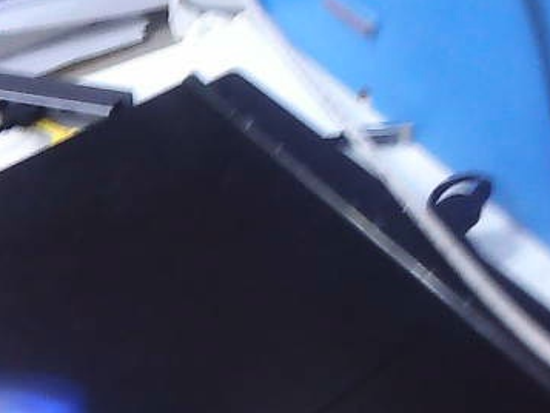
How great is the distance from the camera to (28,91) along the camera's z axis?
1.177ft

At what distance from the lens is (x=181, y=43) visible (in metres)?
0.42

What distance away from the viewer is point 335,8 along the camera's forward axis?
347 millimetres

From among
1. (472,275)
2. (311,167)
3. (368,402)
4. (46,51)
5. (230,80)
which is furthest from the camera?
(46,51)

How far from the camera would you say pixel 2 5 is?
0.41m

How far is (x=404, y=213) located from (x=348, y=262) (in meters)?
0.04

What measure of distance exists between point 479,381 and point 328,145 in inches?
5.03

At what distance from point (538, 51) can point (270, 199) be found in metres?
0.11

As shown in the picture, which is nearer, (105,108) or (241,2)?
(105,108)

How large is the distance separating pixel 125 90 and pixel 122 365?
0.18 m

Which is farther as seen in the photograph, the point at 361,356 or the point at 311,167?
the point at 311,167

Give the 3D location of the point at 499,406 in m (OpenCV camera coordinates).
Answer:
(0.070, 0.062, 0.220)

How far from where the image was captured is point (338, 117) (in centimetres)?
34.2

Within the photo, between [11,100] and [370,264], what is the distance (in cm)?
21.0

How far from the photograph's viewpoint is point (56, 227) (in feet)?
0.92

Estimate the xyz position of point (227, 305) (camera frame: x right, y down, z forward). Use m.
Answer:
(-0.017, 0.036, 0.249)

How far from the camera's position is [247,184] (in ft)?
0.96

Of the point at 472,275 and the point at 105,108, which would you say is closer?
the point at 472,275

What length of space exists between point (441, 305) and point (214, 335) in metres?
0.08

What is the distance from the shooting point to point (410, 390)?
0.735 ft

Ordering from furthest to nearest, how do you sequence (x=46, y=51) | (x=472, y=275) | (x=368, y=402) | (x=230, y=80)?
(x=46, y=51), (x=230, y=80), (x=472, y=275), (x=368, y=402)

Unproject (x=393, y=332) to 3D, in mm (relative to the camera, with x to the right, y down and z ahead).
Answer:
(40, 43, 239)

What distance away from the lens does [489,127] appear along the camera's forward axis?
28.8cm
